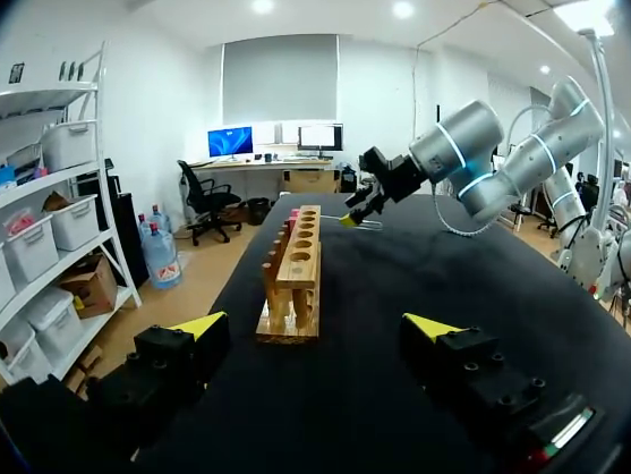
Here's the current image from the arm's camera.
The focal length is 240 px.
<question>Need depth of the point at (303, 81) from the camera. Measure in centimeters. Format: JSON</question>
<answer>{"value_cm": 244.3}</answer>
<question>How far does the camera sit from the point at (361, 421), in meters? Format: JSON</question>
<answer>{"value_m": 0.152}</answer>
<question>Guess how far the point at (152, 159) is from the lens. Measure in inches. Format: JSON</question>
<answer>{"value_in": 76.9}</answer>
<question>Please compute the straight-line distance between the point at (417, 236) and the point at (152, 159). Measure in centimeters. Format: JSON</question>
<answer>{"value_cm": 252.5}</answer>
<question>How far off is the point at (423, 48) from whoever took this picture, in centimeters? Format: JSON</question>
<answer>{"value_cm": 211.8}</answer>
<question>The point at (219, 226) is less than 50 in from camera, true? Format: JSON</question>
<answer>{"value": false}</answer>
